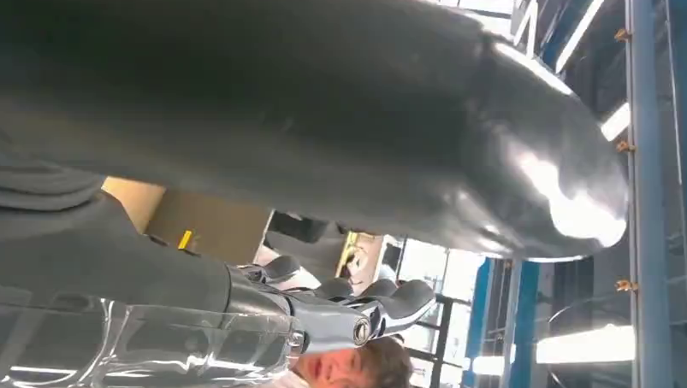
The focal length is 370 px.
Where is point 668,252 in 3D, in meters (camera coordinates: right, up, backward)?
(1.972, -0.356, -2.196)

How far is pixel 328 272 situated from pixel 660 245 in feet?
6.811

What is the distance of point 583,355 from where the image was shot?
101.67 inches

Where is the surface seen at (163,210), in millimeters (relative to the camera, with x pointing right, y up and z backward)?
(-330, -31, -682)

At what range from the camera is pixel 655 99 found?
2.518 metres

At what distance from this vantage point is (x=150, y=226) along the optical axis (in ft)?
2.219

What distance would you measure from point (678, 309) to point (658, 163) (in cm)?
92.2

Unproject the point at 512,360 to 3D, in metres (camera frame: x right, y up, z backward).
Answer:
(1.649, -1.630, -3.565)

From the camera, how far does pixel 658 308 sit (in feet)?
6.702

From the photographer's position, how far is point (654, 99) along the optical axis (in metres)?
2.518

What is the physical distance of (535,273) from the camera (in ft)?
12.709

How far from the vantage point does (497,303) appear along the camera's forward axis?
4240 mm

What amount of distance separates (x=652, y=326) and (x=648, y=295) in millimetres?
175

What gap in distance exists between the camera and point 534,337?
3.638 meters

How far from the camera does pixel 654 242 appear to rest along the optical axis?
218.9cm

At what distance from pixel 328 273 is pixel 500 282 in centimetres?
263.6
